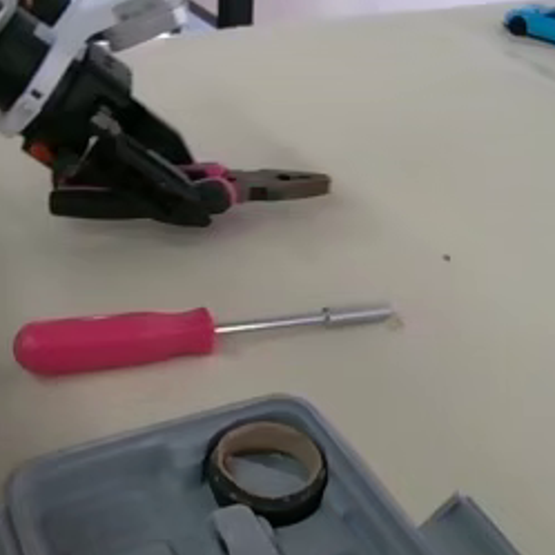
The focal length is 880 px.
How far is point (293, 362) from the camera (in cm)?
38.4
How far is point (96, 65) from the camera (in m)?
0.42
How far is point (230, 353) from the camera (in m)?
0.39
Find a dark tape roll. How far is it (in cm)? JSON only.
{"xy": [252, 437], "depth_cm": 32.4}
